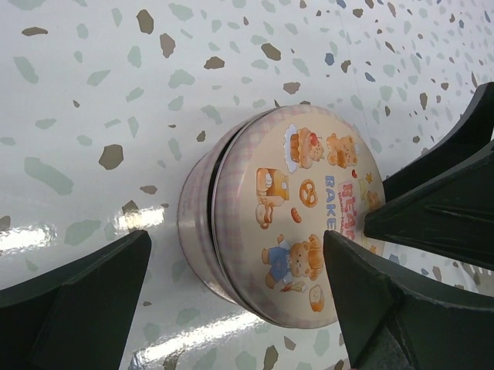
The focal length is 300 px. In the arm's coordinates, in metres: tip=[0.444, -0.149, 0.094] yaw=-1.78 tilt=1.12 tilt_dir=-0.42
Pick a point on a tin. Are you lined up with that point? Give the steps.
Tin: pixel (285, 208)
Spot straight below the gripper: (235, 237)
Error right in the image: about 0.028 m
Error up in the image: about 0.016 m
Image right, in the arm's axes = (cos(yaw), sin(yaw)) = (cos(-1.78), sin(-1.78)) = (-0.208, -0.978)
Image up, in the arm's axes = (-sin(yaw), cos(yaw)) = (0.978, -0.208)
Move = error right * image right + error up * image up = 0.028 * (-0.208, -0.978) + 0.016 * (0.978, -0.208) = (0.010, -0.031) m
New position = tip + move = (0.444, -0.149) + (0.010, -0.031) = (0.454, -0.180) m
Distance to move = sqrt(0.010^2 + (-0.031)^2) = 0.033 m
Lined up (within 0.02 m)? 0.033 >= 0.02, so no
